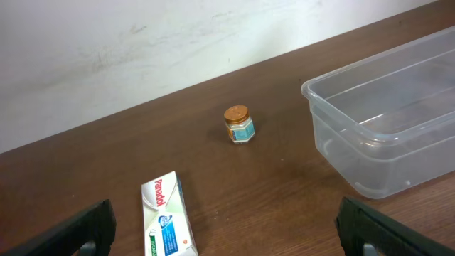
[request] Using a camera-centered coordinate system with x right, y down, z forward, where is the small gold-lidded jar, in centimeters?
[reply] [1.7, -1.0, 36.0]
